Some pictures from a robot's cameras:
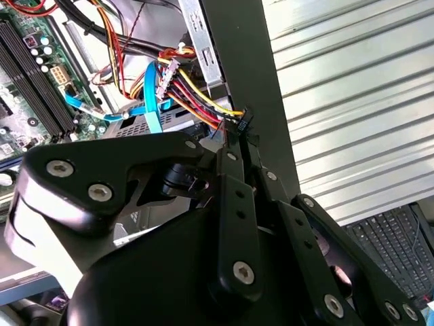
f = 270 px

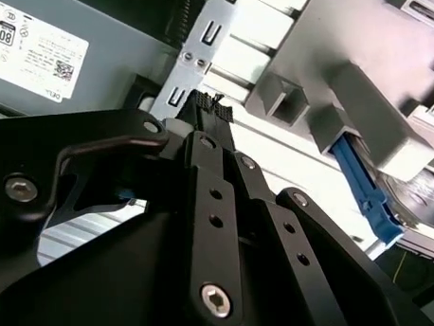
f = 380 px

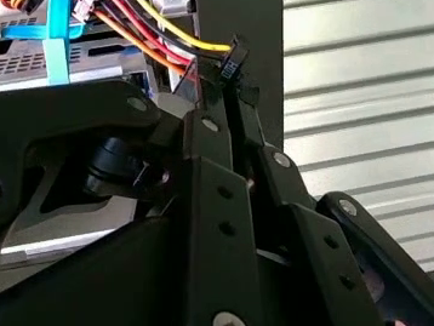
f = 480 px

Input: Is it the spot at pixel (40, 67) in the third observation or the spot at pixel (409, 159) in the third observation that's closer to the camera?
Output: The spot at pixel (40, 67) in the third observation
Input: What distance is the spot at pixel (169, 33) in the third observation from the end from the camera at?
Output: 12.4 inches
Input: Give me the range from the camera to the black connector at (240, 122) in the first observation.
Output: 6.2 inches
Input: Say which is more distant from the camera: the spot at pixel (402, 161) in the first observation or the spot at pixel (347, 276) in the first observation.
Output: The spot at pixel (402, 161) in the first observation
